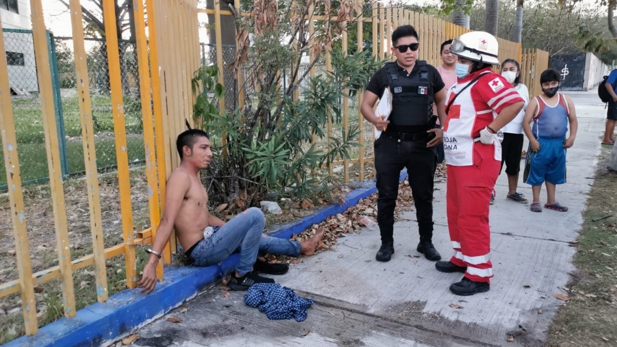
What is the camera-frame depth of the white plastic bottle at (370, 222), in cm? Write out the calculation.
Edge pixels: (360, 216), (377, 229)
Real size across the line of sight ~ 22.8 cm
Size in the image = sqrt((377 - 360)**2 + (229 - 216)**2) = 21 px
Focal length ~ 460 px
Depth = focal length * real size / size in the image = 460 * 22.8 / 21 = 499.4 cm
